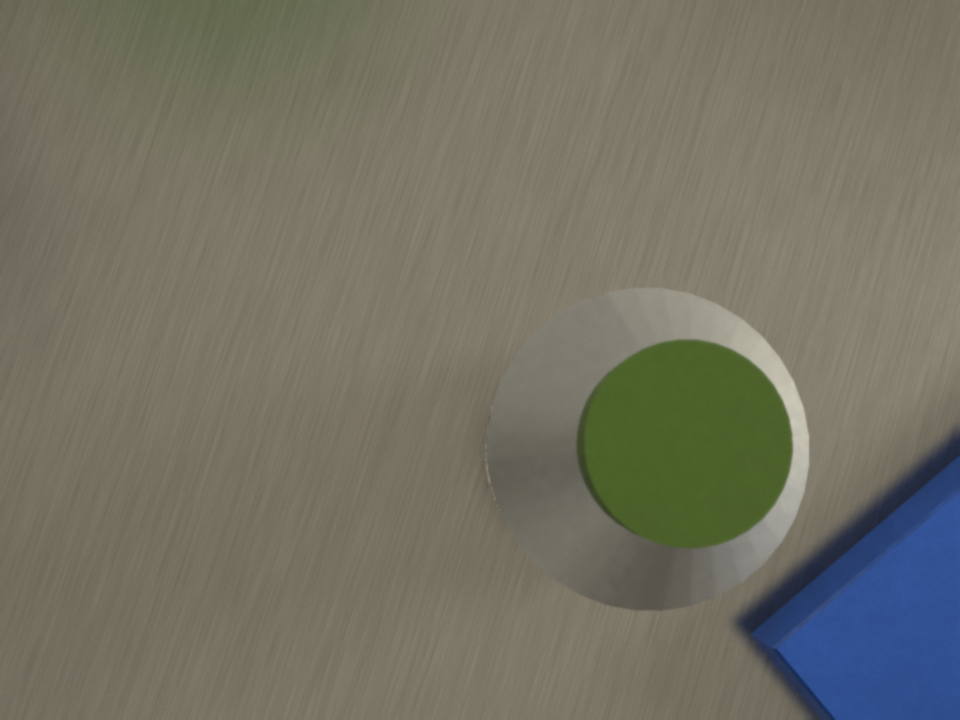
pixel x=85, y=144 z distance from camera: 29.5 cm
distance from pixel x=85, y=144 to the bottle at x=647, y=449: 19.9 cm
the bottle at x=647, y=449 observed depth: 16.0 cm
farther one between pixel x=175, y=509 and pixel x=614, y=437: pixel x=175, y=509
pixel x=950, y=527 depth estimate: 26.3 cm
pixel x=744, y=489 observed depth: 15.9 cm
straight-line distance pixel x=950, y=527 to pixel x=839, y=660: 4.1 cm
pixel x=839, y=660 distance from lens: 26.0 cm
